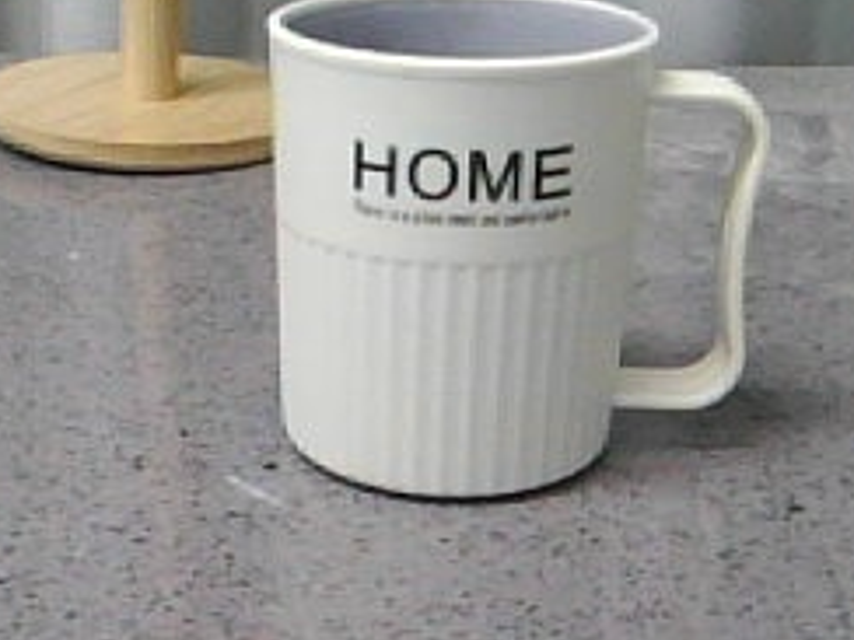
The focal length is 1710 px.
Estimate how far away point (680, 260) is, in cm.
51.1
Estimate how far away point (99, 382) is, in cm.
41.5
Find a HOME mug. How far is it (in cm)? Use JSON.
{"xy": [460, 239], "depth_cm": 33.3}
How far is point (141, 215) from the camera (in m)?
0.54
